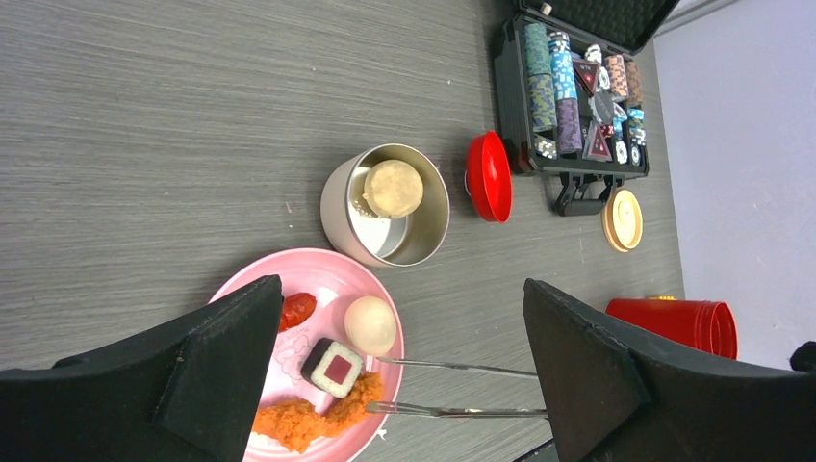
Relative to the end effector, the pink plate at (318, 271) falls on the left.
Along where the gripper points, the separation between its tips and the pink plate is 0.137 m.
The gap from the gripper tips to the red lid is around 0.333 m.
